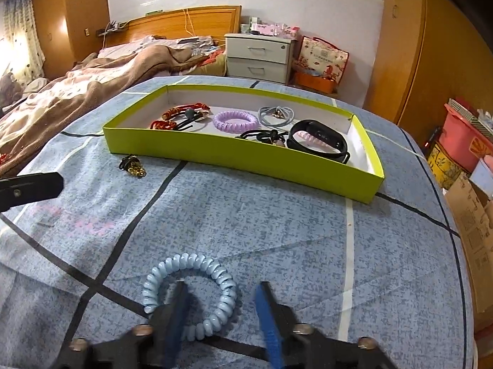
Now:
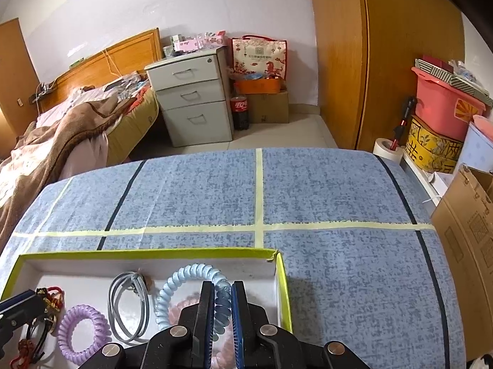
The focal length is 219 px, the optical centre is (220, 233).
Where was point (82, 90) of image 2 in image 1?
[153, 37]
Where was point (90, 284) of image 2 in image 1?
[237, 109]
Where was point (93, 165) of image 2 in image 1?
hidden
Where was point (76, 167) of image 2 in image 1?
hidden
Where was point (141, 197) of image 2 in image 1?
hidden
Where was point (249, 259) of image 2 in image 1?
[341, 115]
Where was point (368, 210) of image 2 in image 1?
[389, 136]
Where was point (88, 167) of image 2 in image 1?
hidden
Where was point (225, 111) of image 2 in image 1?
hidden
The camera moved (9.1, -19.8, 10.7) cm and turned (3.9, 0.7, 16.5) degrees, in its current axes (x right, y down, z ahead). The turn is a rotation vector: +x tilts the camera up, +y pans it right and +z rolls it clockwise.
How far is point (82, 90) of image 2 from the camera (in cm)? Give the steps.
Match in image 1: (153, 37)
Lens distortion: too large to triangulate
Depth by eye ~ 121.5 cm
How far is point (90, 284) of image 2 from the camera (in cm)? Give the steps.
Match in image 1: (237, 109)
Lens distortion: too large to triangulate
Depth by eye ~ 16.9 cm
